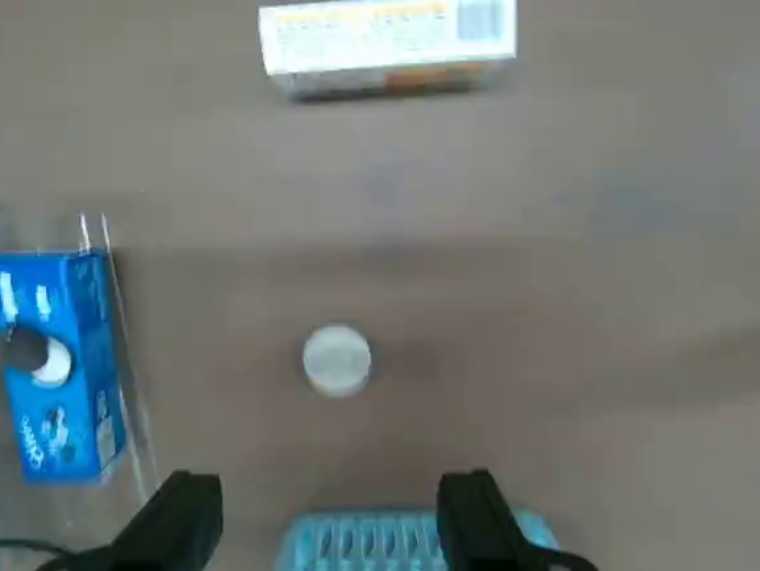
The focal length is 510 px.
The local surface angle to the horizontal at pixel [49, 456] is 1°.
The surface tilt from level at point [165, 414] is 0°.
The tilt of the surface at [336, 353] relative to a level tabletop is 2°.
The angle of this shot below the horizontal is 80°.
